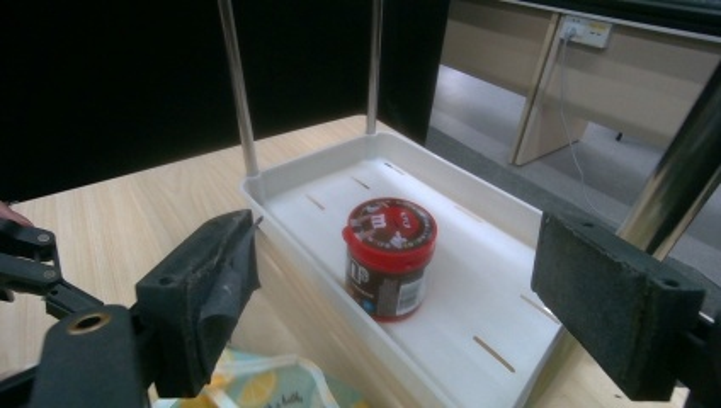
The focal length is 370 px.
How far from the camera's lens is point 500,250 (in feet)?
1.182

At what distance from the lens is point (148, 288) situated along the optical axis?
0.061 metres

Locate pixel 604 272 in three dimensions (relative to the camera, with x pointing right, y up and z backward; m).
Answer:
(0.050, -0.014, -0.074)

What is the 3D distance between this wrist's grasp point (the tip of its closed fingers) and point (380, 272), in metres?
0.149

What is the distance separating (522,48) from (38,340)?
181.4 centimetres

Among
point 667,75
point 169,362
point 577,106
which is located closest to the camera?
point 169,362

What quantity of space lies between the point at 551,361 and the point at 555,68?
169.9cm

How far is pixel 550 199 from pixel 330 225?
151.4cm

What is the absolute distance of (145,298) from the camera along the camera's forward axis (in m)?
0.062

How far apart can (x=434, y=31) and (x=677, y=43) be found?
807 mm

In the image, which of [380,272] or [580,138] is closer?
[380,272]

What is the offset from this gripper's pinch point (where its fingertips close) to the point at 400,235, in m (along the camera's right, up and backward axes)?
(0.019, -0.016, -0.145)

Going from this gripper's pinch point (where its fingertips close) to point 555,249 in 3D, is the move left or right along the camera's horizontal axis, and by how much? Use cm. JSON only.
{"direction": "right", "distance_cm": 3.9}

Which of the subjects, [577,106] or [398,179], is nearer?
[398,179]

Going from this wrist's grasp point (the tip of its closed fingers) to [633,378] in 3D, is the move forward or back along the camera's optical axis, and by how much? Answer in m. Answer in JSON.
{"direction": "back", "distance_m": 0.044}

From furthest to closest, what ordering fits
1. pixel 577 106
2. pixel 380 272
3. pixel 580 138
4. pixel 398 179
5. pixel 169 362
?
pixel 580 138, pixel 577 106, pixel 398 179, pixel 380 272, pixel 169 362

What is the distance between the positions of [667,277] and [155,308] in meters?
0.089

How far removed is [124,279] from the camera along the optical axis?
14.27 inches

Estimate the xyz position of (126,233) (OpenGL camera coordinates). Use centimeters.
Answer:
(-26.3, -3.4, -41.5)

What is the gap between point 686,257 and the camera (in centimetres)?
135.6

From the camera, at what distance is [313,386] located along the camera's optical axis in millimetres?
232

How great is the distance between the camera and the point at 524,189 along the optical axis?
168.3 centimetres

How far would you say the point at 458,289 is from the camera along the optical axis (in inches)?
12.67

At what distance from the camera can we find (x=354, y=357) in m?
0.304

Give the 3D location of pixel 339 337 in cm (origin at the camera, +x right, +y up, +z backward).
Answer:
(-1.8, -11.5, -31.9)

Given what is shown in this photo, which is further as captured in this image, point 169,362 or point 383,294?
point 383,294
